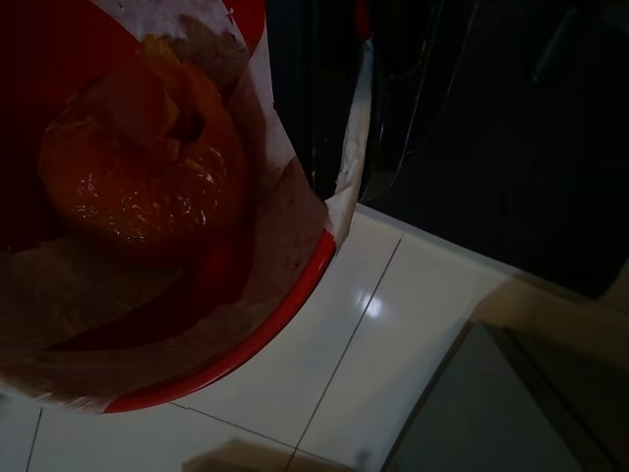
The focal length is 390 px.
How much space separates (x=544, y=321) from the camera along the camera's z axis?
0.83 metres

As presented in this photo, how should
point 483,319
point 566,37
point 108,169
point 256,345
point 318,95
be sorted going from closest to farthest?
point 318,95
point 256,345
point 108,169
point 566,37
point 483,319

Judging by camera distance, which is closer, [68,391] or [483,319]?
[68,391]

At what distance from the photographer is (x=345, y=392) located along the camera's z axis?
0.87 m

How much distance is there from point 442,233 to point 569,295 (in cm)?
32.0

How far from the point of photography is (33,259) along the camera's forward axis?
21.7 cm

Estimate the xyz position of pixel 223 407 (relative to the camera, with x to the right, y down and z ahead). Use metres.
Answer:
(-0.211, 0.380, 0.893)

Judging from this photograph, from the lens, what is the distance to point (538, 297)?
81.1cm

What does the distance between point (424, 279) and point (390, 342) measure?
0.16 meters

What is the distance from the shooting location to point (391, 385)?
86.5 cm

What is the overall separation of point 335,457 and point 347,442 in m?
0.05

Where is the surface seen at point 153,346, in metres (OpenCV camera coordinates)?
(-0.076, 0.049, 0.183)

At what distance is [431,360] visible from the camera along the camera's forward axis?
845 millimetres

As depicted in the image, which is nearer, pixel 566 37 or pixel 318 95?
pixel 318 95

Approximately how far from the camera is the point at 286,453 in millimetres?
925

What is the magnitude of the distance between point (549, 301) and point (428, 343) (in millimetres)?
267

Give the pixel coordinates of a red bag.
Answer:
(148, 246)

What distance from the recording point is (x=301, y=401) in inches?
34.77
